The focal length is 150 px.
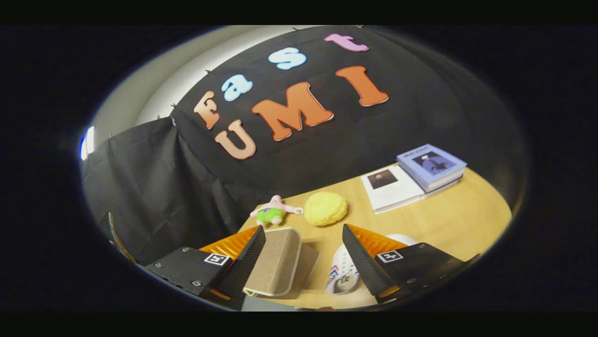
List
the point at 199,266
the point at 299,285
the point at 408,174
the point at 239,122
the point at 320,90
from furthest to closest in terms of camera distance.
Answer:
the point at 239,122, the point at 320,90, the point at 408,174, the point at 299,285, the point at 199,266

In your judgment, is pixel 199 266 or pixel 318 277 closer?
pixel 199 266

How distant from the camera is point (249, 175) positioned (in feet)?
3.29

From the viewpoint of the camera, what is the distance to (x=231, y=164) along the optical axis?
0.98m

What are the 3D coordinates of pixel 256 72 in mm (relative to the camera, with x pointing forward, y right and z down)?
(639, -258, -646)

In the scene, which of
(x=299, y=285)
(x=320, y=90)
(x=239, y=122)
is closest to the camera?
(x=299, y=285)

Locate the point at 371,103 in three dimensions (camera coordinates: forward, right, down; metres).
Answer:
(0.624, 0.336, -0.400)

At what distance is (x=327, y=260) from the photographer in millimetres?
356

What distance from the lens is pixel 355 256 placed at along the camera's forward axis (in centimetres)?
10.3

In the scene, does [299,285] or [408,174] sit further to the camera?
[408,174]

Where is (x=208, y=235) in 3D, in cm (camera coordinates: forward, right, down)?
(92.9, -73.0, 53.5)

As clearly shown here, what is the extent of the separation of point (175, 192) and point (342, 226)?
3.575ft

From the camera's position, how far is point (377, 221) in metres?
0.40

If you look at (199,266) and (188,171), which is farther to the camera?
(188,171)

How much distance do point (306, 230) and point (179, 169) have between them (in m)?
1.02

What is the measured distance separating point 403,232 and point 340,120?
0.63 m

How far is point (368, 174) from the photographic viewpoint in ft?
2.08

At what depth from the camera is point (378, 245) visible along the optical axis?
0.09m

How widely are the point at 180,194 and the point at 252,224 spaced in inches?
24.55

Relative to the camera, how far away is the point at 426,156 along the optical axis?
16.39 inches

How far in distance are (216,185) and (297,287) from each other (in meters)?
1.07

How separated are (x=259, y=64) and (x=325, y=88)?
414mm

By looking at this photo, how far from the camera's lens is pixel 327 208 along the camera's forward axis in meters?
0.46
